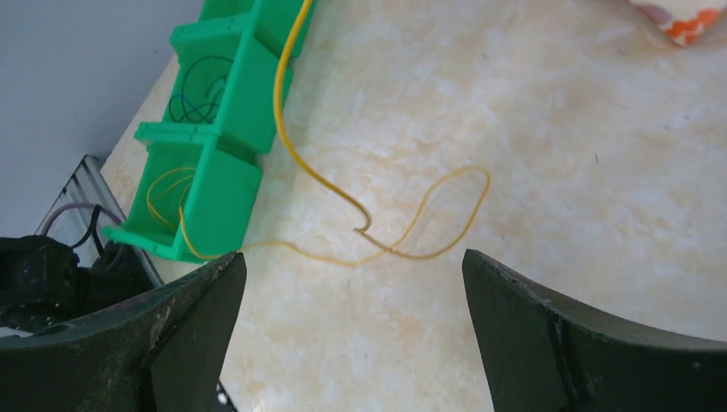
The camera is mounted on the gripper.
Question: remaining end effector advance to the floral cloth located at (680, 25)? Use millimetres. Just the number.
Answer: 163

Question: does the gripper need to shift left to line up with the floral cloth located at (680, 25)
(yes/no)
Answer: no

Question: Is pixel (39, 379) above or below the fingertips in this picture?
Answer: below

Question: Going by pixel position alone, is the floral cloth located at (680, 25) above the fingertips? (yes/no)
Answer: yes

